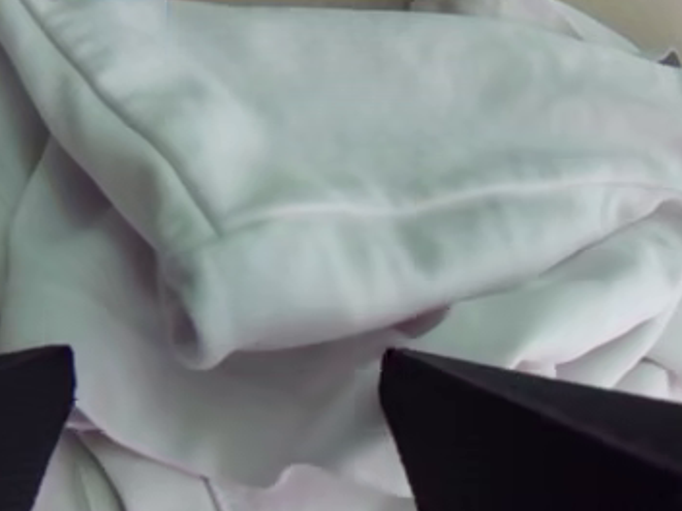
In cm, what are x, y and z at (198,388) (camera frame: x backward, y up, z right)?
(-14.4, -3.0, -3.1)

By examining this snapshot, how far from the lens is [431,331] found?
152mm

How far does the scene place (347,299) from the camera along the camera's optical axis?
5.28 inches

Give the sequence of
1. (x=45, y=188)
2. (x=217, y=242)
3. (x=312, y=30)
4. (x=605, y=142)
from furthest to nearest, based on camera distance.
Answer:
(x=605, y=142), (x=312, y=30), (x=45, y=188), (x=217, y=242)

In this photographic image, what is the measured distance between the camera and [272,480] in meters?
0.146

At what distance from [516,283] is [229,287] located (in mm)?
77

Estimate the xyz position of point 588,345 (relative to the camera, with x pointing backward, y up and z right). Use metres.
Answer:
(-0.167, -0.024, 0.066)

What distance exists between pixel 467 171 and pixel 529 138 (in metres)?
0.032

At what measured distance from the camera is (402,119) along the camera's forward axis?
172 millimetres

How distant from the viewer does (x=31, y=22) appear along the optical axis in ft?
0.444

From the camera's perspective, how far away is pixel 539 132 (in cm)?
19.1

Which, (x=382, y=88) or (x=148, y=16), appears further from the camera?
(x=382, y=88)

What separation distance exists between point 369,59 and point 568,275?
7.9cm

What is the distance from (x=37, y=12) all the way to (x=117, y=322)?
0.075 metres

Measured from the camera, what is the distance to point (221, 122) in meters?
0.141

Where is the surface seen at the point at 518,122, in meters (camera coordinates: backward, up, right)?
(-0.189, 0.038, 0.053)

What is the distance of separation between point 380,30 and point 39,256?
110mm

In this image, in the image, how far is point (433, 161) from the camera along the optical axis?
0.167 meters

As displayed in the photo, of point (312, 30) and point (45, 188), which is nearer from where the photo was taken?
point (45, 188)

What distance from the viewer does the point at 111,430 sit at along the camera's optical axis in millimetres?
134

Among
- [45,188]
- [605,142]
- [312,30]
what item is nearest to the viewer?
[45,188]

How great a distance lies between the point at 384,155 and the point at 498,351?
2.14 inches

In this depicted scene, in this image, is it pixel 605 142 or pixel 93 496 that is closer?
pixel 93 496
